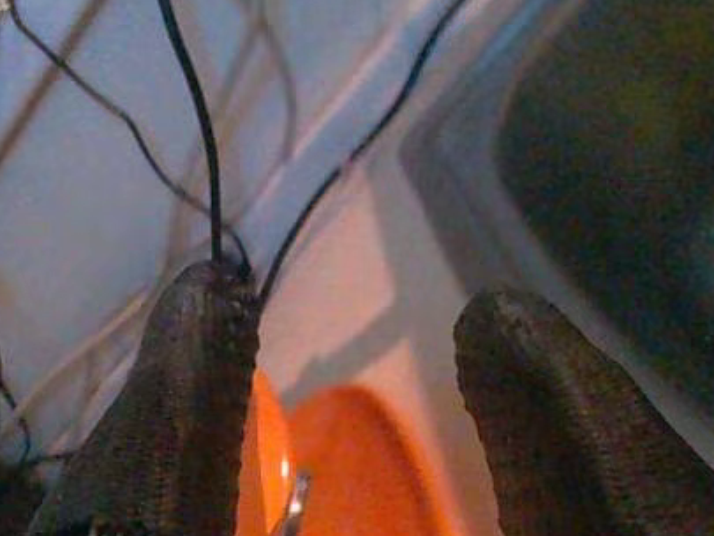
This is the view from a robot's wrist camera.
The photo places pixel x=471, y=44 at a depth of 42.4 centimetres.
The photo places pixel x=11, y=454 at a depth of 55.5 centimetres.
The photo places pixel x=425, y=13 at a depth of 45.0 centimetres.
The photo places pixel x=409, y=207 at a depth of 37.3 centimetres.
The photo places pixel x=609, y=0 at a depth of 36.6 centimetres.
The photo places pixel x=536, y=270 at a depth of 26.5 centimetres.
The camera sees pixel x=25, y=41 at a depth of 41.3 centimetres.
